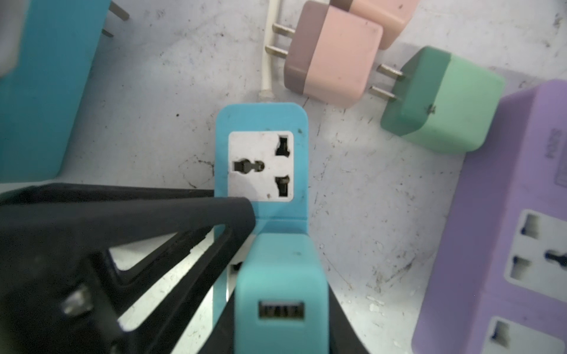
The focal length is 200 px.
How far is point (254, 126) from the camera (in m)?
0.103
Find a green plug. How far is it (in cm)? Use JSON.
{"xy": [441, 101], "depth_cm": 10.2}
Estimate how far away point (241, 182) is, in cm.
10.2
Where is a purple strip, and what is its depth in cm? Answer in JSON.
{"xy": [506, 214], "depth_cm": 9.4}
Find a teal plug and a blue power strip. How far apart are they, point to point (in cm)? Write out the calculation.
Teal plug: pixel (280, 285), depth ≈ 5.3 cm
Blue power strip: pixel (260, 165), depth ≈ 10.5 cm
Gap in the image plane ≈ 3.3 cm
Depth gap = 10.5 - 5.3 = 5.2 cm
Straight-line distance = √(gap in the image plane² + depth gap²) = √(3.3² + 5.2²) = 6.2 cm
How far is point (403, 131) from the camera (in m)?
0.115
